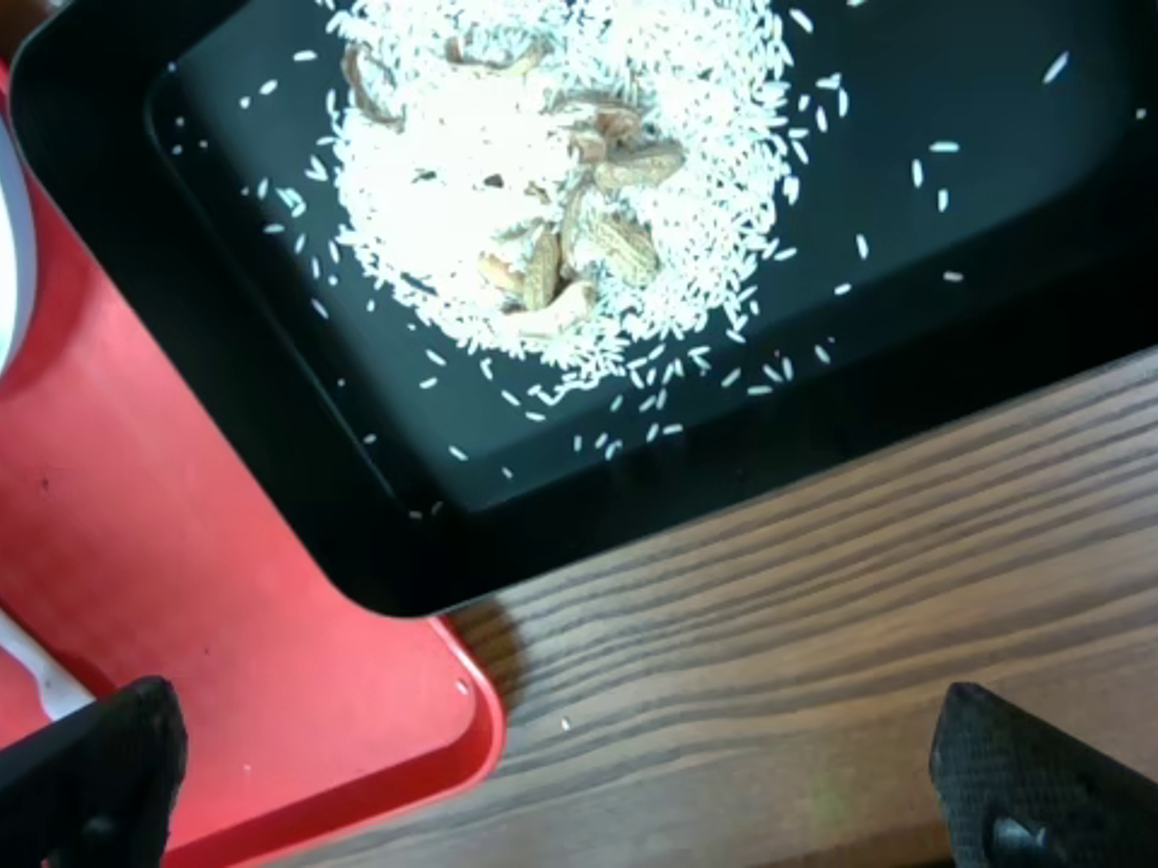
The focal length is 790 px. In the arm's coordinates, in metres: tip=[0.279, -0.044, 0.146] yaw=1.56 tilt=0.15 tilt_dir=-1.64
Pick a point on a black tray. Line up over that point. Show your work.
Black tray: pixel (1103, 276)
Spot straight below the gripper: (635, 341)
Offset right in the picture ~ 0.122 m
Offset up in the picture ~ 0.025 m
Picture right, in the arm's axes = (cos(yaw), sin(yaw)) = (cos(1.56), sin(1.56)) = (0.011, 1.000)
Picture up, in the arm's axes = (-sin(yaw), cos(yaw)) = (-1.000, 0.011)
Move = offset right * picture right + offset up * picture up = 0.122 * (0.011, 1.000) + 0.025 * (-1.000, 0.011) = (-0.024, 0.122) m
New position = tip + move = (0.279, -0.044) + (-0.024, 0.122) = (0.255, 0.078) m
Distance to move = sqrt((-0.024)**2 + 0.122**2) = 0.124 m
Lined up to begin with (within 0.02 m)? 0.124 >= 0.02, so no
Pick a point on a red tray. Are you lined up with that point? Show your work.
Red tray: pixel (90, 502)
Spot straight below the gripper: (635, 341)
Offset right in the picture ~ -0.206 m
Offset up in the picture ~ -0.077 m
Picture right, in the arm's axes = (cos(yaw), sin(yaw)) = (cos(1.56), sin(1.56)) = (0.011, 1.000)
Picture up, in the arm's axes = (-sin(yaw), cos(yaw)) = (-1.000, 0.011)
Move = offset right * picture right + offset up * picture up = -0.206 * (0.011, 1.000) + (-0.077) * (-1.000, 0.011) = (0.075, -0.207) m
New position = tip + move = (0.279, -0.044) + (0.075, -0.207) = (0.354, -0.251) m
Distance to move = sqrt(0.075**2 + (-0.207)**2) = 0.220 m
Lined up (within 0.02 m)? 0.220 >= 0.02, so no
